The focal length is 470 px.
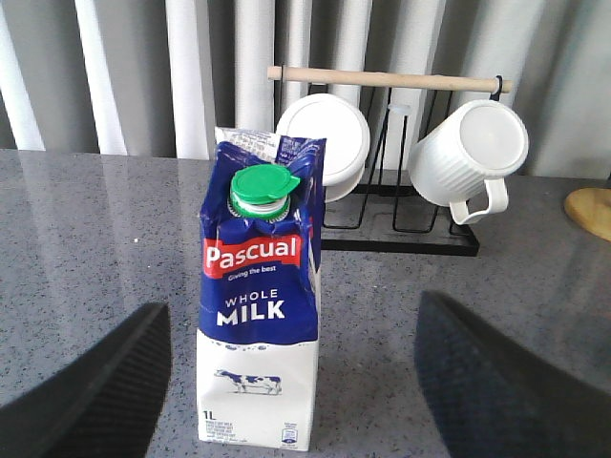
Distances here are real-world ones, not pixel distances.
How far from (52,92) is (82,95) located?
1.47 inches

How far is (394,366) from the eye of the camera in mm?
381

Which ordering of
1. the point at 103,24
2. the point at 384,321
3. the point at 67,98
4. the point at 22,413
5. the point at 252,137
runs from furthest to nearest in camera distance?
the point at 67,98 > the point at 103,24 > the point at 384,321 > the point at 252,137 > the point at 22,413

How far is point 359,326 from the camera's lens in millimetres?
416

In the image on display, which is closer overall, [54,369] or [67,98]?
[54,369]

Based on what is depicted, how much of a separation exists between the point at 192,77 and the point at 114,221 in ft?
0.68

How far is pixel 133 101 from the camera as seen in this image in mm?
625

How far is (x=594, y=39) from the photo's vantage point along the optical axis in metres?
0.59

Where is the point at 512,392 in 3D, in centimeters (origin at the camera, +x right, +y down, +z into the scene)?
(3.2, 2.8, 7.3)

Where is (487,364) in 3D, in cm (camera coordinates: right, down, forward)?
(3.1, 2.6, 8.0)

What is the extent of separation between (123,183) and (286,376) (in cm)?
41.6

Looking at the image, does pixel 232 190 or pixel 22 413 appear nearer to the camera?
pixel 22 413

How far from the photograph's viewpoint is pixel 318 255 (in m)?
0.25

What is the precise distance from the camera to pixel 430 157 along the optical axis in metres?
0.46

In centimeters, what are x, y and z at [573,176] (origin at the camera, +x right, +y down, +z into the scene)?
(39.5, -4.7, 69.7)

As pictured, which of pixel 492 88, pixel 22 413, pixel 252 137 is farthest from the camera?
pixel 492 88

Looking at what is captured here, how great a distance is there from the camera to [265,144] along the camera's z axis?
0.26 meters

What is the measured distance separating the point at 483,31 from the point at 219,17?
0.33 meters

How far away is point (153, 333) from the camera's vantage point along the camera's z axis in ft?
0.31

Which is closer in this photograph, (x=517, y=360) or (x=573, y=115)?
(x=517, y=360)

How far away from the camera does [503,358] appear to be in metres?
0.08

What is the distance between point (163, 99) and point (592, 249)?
57.1cm

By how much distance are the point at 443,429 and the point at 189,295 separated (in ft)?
1.21
